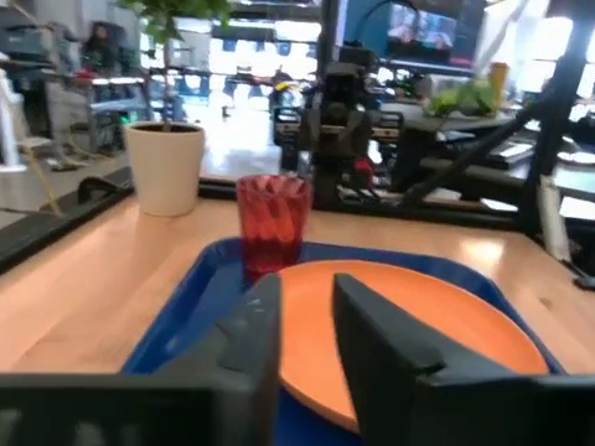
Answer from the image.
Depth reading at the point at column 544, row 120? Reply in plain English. The depth is 71.7 cm.
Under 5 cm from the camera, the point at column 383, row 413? No.
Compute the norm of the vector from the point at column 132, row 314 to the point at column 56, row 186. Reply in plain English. My estimate is 385.0 cm.
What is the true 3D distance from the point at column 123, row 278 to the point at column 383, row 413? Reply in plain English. It's about 46.6 cm.
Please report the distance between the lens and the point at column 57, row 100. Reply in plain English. Around 485.4 cm.
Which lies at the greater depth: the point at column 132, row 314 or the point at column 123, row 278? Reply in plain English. The point at column 123, row 278 lies farther out.
